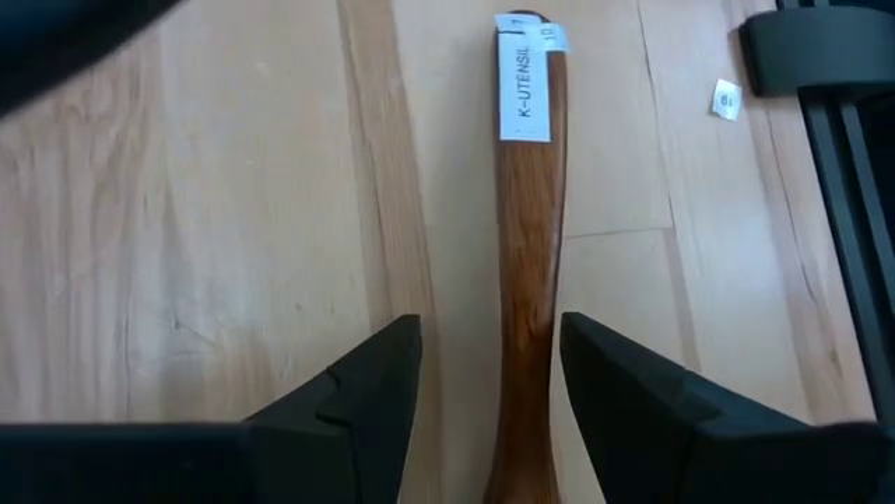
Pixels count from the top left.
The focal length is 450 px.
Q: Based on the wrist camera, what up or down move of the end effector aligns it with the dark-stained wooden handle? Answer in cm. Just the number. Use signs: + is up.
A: 2.0
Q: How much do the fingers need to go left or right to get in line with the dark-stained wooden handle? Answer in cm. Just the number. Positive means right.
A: 0.8
